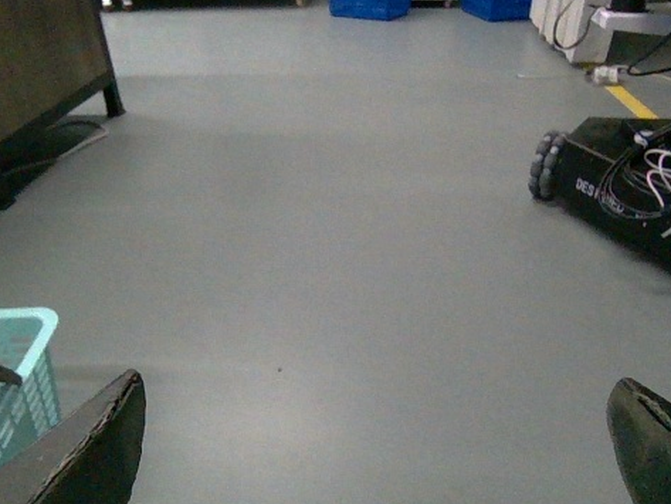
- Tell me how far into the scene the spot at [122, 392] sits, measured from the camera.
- It's 8.9 cm away.
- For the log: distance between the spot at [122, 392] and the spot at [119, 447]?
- Estimated: 0.8 cm.
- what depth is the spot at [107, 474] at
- The spot at [107, 474] sits about 8.2 cm away.
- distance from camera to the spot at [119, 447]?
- The depth is 8.6 cm.
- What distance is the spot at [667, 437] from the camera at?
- 8.3 cm.
